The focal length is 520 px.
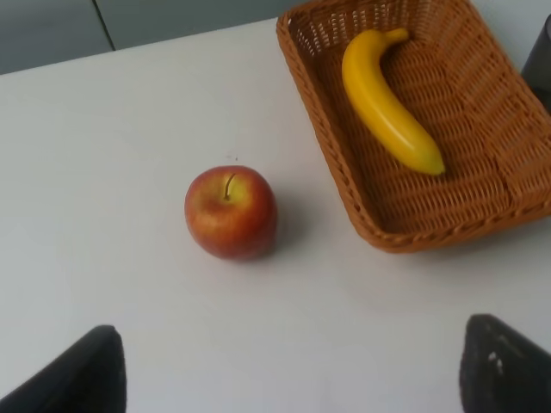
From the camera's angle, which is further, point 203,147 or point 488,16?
point 488,16

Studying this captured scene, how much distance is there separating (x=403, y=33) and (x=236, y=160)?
0.757ft

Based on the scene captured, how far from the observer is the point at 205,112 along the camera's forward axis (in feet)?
1.84

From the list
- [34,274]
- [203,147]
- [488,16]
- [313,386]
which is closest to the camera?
[313,386]

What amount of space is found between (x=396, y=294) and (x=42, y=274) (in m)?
0.32

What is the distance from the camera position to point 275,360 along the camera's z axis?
43.1cm

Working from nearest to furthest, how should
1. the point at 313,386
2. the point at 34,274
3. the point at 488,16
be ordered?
the point at 313,386, the point at 34,274, the point at 488,16

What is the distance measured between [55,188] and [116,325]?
0.525ft

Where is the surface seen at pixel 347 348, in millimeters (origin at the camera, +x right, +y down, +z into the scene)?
(60, 119, 434)

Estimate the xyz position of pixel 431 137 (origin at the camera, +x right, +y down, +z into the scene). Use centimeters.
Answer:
(15.5, -6.5, 51.8)

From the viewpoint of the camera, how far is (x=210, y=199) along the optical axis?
1.407ft

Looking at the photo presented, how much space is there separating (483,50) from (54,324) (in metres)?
0.47

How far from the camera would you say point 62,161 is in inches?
21.05

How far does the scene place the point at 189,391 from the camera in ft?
1.38

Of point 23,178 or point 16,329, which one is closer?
point 16,329

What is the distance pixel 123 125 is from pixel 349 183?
26.0cm

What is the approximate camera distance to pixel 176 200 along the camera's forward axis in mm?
508

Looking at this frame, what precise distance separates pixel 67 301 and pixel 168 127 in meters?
0.20

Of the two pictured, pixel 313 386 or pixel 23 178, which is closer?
pixel 313 386

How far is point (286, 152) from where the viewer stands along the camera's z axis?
53.2cm

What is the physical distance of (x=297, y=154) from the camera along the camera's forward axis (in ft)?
1.74

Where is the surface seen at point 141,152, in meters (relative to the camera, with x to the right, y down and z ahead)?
(-0.136, -0.052, 0.537)

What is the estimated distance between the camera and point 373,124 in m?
0.50
